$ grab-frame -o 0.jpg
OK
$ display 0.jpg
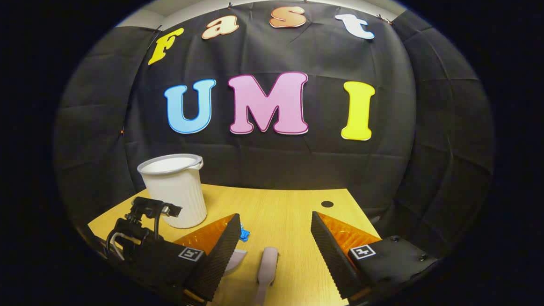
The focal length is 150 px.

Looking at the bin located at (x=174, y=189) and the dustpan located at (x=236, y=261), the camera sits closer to the dustpan.
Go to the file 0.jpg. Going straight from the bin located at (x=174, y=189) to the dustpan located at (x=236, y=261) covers 0.280 m.
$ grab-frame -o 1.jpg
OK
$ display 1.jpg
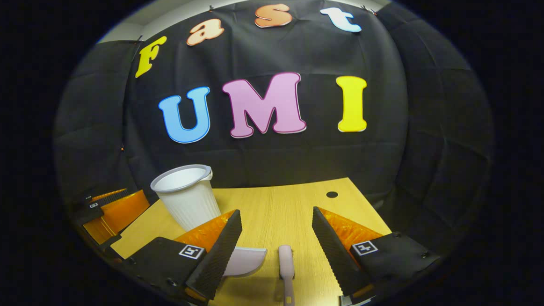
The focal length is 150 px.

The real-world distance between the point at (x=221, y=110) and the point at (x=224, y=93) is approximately 0.066 m.
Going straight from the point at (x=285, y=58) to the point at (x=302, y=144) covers 0.322 m.
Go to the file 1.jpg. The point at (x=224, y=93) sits 0.425 m from the camera.
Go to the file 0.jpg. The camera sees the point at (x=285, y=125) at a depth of 0.619 m.
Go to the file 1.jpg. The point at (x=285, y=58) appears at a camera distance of 0.370 m.
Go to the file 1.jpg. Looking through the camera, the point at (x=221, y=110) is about 0.452 m away.
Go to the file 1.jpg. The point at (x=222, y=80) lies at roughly 0.410 m from the camera.
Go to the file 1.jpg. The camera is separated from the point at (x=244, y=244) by 0.353 m.
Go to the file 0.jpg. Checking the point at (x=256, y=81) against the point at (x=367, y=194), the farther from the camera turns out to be the point at (x=367, y=194).
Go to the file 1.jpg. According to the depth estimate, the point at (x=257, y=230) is 0.410 m from the camera.
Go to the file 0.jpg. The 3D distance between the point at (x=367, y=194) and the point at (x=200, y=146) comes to 0.947 m.
